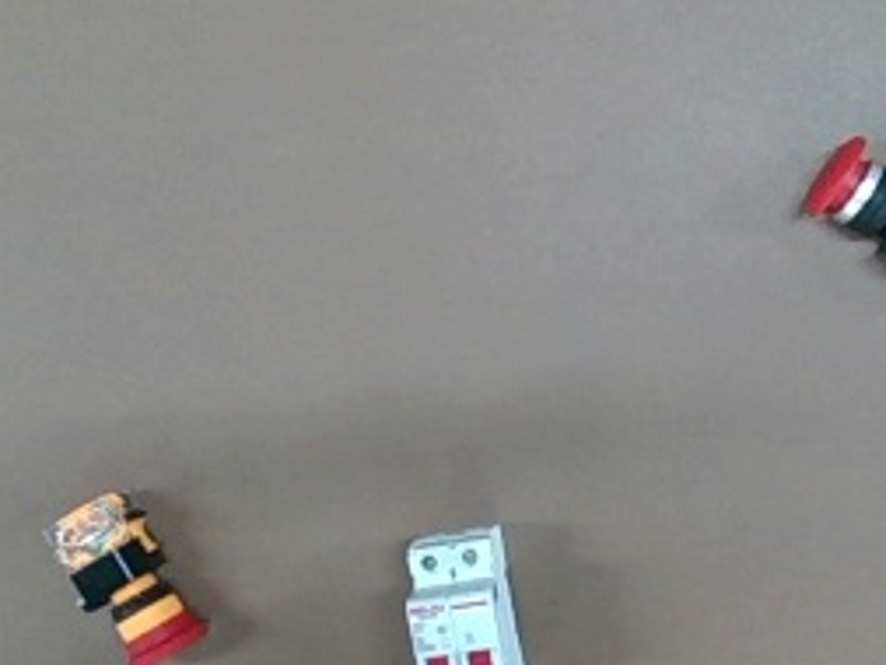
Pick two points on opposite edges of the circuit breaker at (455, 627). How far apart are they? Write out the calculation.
Actual size ≈ 4.3 cm
Endpoints: (411, 634), (515, 618)
Size in the image = √((515 − 411)² + (634 − 618)²) = 105 px
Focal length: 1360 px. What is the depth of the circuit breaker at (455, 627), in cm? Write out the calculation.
Depth = focal length × actual size ÷ size in the image = 1360 × 4.3 ÷ 105 = 55.7 cm
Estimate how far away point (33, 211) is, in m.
0.598
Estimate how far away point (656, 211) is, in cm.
58.7
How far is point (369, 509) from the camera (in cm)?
61.2
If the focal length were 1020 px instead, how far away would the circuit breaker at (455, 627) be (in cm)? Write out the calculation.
Depth = focal length × actual size ÷ size in the image = 1020 × 4.3 ÷ 105 = 41.8 cm
